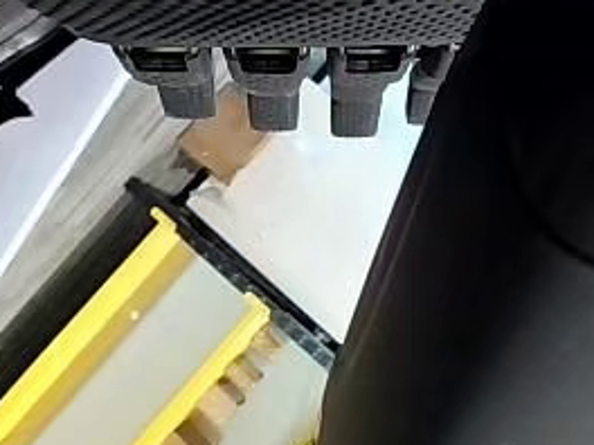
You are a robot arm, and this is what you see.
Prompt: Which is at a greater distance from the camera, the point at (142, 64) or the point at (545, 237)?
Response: It would be the point at (142, 64).

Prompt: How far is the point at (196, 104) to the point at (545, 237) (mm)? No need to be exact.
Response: About 116 mm.

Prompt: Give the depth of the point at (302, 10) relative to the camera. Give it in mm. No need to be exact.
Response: It's about 79 mm away.

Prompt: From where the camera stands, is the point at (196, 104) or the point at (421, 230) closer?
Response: I'd say the point at (421, 230).

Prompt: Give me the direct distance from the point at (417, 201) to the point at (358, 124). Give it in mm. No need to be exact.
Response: Estimated: 110 mm.

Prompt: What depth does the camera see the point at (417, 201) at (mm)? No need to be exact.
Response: Approximately 61 mm.

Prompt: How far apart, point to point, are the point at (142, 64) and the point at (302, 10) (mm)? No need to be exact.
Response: Approximately 59 mm.

